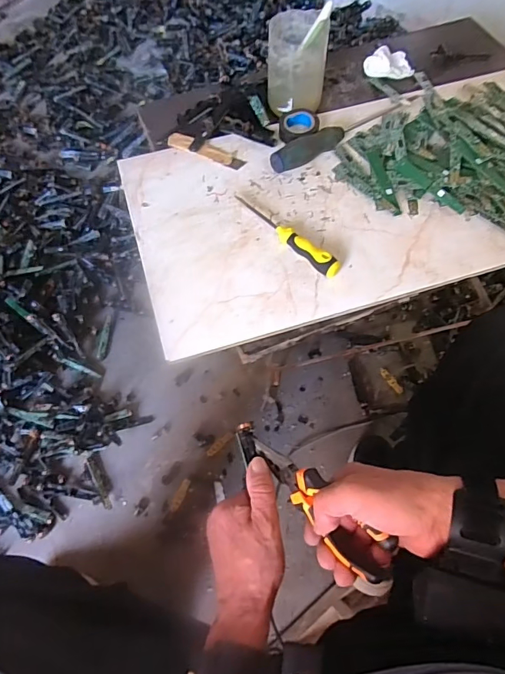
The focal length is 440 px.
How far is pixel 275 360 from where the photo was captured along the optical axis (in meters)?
0.91

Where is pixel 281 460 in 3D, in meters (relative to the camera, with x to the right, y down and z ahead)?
(0.026, 0.111, 0.399)

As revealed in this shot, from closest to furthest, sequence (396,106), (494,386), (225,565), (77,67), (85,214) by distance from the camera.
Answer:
(225,565)
(494,386)
(396,106)
(85,214)
(77,67)

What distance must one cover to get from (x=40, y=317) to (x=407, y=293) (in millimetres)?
712

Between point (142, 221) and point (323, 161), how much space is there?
0.777ft

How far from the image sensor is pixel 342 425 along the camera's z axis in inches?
33.44

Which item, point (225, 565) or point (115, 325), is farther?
point (115, 325)

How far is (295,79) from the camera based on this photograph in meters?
0.54

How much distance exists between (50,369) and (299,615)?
25.03 inches

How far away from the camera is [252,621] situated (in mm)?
334

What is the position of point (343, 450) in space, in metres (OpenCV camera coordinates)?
(0.170, 0.212, 0.826)

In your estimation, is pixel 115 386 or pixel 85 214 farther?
pixel 85 214

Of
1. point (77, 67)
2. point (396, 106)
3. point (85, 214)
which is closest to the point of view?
point (396, 106)

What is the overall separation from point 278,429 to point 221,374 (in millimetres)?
160

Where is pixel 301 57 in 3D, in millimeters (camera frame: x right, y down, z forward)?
(58, -328, 521)

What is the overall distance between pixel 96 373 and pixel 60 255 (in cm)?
28.2

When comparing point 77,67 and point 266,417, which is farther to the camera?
point 77,67

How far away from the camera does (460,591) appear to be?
0.910 ft

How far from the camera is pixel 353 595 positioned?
0.69 meters

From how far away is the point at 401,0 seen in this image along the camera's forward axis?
3.758 feet

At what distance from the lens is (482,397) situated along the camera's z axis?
17.11 inches

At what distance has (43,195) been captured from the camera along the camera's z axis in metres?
1.04

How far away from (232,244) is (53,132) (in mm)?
917
